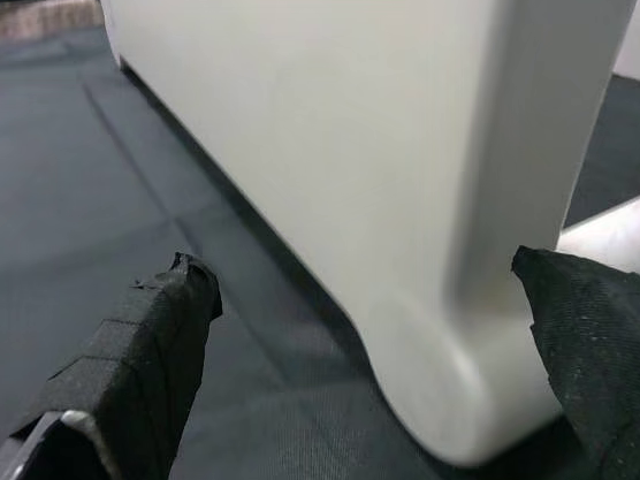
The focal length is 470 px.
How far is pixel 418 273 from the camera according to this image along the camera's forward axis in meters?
0.120

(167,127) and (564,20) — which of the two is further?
(167,127)

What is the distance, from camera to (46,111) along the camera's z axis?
1.318 feet

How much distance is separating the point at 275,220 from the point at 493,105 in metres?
0.132

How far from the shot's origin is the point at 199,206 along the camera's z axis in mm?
270

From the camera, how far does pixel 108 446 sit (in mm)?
65

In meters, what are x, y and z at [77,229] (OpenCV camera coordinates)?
(-0.130, -0.006, 0.257)

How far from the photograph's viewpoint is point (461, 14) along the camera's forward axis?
0.085 metres

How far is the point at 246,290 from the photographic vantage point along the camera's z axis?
0.211 metres

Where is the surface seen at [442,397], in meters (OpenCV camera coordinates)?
(0.035, 0.045, 0.136)

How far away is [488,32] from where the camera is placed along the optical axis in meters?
0.087

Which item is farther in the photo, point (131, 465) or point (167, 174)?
point (167, 174)

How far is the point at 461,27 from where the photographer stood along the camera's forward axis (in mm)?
85

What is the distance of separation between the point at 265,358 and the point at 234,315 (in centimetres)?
2.7

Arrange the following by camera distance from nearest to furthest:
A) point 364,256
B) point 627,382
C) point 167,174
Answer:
point 627,382 < point 364,256 < point 167,174

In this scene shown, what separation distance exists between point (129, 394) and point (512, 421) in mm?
106

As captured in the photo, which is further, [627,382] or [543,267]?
[543,267]

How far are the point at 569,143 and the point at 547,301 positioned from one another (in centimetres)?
4.4

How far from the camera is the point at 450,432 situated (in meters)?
0.137

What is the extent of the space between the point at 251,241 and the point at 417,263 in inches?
5.35

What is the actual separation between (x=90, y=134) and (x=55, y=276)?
0.173 meters

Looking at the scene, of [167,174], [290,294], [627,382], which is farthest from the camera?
[167,174]

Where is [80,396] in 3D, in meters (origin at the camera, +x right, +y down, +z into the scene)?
(-0.031, 0.020, 0.063)
